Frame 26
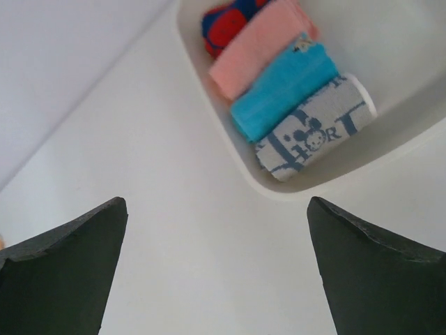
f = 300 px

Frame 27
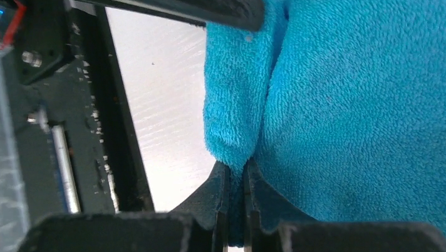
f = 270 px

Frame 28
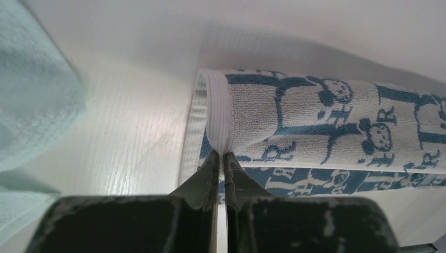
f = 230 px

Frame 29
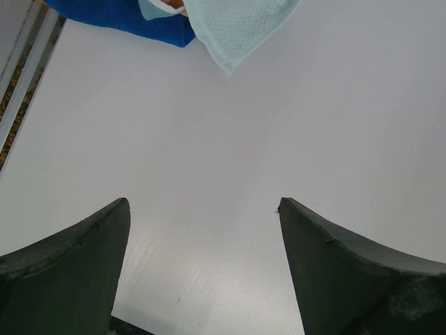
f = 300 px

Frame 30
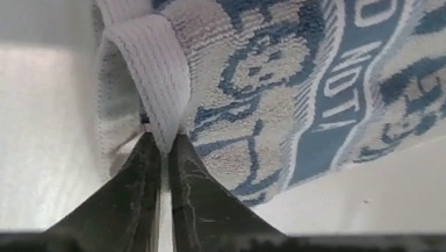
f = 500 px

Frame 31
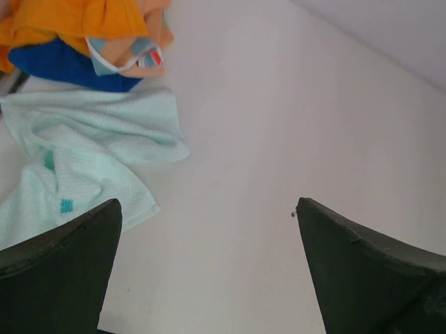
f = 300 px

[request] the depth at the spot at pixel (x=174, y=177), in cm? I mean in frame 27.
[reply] 18.6
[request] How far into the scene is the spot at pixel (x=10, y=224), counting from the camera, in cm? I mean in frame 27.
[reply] 27.7
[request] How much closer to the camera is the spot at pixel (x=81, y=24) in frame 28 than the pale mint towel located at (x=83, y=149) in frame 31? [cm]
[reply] 22.8
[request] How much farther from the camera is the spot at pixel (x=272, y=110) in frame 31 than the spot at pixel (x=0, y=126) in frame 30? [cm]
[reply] 39.3
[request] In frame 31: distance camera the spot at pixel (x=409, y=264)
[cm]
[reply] 7.0
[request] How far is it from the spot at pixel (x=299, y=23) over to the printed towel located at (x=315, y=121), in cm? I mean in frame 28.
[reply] 7.1
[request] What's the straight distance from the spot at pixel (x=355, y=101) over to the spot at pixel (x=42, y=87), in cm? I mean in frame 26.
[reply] 58.9
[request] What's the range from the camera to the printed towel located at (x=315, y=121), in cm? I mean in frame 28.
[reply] 16.1
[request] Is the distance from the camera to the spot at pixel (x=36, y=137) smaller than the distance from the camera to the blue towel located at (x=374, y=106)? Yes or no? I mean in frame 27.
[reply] no
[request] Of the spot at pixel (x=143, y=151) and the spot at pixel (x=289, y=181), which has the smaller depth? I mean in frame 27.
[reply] spot at pixel (x=289, y=181)
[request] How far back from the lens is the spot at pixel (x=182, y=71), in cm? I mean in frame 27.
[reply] 18.3
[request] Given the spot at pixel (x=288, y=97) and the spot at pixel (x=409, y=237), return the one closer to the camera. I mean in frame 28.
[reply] spot at pixel (x=288, y=97)
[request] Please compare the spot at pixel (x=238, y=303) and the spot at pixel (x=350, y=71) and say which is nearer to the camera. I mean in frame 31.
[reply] spot at pixel (x=238, y=303)
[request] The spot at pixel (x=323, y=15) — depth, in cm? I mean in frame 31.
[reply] 68.5
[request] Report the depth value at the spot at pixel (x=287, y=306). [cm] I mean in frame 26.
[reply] 37.0
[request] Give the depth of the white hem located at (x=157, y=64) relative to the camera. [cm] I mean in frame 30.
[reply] 12.9
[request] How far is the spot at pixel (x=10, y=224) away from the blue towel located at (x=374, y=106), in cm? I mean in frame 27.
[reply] 33.8
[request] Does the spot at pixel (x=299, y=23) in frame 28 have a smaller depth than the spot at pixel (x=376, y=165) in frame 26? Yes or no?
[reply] yes
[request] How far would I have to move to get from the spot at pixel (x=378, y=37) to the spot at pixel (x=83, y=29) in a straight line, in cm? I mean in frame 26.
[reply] 47.9
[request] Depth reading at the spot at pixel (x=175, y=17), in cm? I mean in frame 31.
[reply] 53.0
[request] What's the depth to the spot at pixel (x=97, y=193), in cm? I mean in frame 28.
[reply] 19.5
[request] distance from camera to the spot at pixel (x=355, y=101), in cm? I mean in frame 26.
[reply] 30.3
